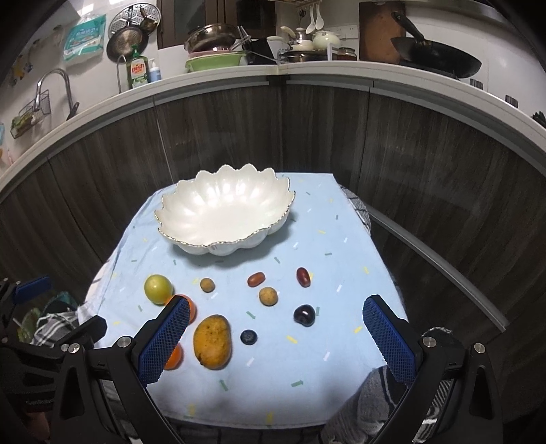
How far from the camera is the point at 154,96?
0.438 metres

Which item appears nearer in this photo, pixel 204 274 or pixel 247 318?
pixel 247 318

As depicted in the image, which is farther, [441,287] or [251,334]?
[441,287]

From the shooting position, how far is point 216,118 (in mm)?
595

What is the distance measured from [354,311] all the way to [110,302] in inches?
16.46

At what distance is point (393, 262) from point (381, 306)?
54.1cm

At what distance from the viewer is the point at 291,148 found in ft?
2.480

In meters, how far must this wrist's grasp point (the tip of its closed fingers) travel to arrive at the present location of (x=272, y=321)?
0.168

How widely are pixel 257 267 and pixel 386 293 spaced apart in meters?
0.217

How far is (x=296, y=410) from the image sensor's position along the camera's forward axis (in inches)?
7.05

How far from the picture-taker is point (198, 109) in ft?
1.782

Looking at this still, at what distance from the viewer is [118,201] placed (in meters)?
0.549

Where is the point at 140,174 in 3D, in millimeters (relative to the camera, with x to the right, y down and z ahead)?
(-435, -195, 554)

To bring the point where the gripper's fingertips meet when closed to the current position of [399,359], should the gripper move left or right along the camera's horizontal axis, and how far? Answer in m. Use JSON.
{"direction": "right", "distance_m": 0.049}

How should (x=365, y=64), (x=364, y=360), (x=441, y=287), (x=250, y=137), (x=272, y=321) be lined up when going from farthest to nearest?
(x=250, y=137) > (x=441, y=287) > (x=365, y=64) > (x=272, y=321) > (x=364, y=360)

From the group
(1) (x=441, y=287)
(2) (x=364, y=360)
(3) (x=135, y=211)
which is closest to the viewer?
(2) (x=364, y=360)

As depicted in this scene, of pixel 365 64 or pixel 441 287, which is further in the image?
pixel 441 287

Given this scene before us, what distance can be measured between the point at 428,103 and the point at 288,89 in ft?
1.607

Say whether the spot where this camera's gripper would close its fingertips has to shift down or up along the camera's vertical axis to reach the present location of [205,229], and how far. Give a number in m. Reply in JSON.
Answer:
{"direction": "up", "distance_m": 0.048}

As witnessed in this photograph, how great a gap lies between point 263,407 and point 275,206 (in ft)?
1.218

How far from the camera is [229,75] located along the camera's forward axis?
50.7 cm

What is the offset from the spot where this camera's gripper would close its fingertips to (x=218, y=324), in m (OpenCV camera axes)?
(-0.075, 0.078, 0.118)

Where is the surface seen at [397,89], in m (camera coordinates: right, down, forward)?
(0.262, -0.315, 0.318)

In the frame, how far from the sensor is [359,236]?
1.271ft

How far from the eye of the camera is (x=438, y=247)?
0.393 meters

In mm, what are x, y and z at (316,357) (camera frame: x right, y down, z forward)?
(51, 153, 230)

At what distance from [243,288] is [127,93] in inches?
23.66
